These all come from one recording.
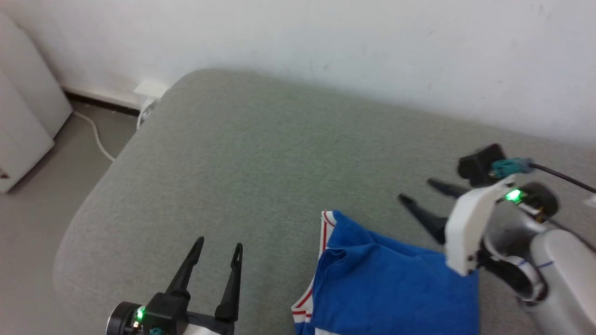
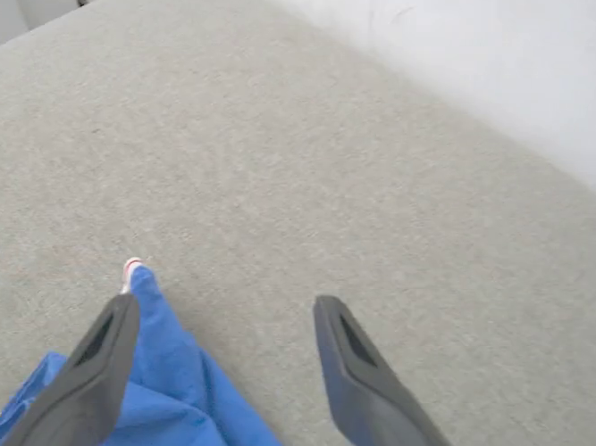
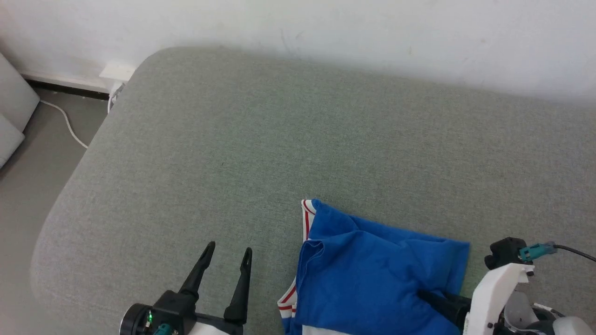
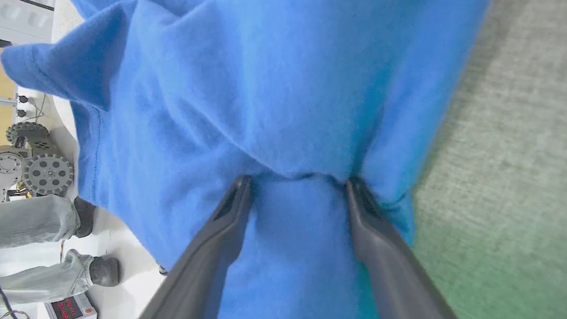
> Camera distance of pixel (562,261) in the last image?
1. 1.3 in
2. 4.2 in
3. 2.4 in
3
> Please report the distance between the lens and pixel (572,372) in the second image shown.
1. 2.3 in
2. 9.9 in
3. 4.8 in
2
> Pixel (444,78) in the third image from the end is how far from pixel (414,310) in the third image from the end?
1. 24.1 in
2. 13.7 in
2
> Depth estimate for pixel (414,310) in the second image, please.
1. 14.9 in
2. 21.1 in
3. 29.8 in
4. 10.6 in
4
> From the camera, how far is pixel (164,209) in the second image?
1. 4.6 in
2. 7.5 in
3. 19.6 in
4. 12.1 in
4
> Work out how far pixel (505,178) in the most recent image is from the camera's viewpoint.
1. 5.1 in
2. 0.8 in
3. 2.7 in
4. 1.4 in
3
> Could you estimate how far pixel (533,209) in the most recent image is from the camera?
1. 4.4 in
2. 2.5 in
2
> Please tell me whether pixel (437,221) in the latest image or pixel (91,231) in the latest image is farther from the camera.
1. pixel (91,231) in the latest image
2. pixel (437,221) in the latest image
1
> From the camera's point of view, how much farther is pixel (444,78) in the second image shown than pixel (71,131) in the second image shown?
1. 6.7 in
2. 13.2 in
1
